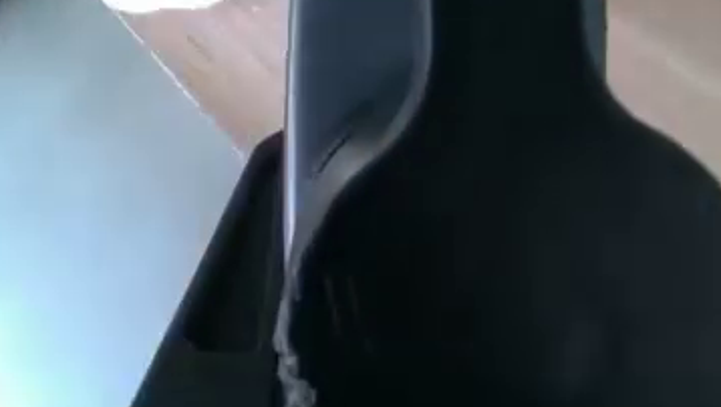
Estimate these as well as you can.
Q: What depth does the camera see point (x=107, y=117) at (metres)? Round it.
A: About 1.6 m.
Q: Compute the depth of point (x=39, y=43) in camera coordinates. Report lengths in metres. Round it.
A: About 1.7 m.
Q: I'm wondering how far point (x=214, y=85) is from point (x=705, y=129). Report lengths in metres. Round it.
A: About 0.4 m.
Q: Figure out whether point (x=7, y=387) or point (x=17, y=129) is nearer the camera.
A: Point (x=7, y=387).
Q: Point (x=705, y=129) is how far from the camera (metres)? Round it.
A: About 0.4 m.
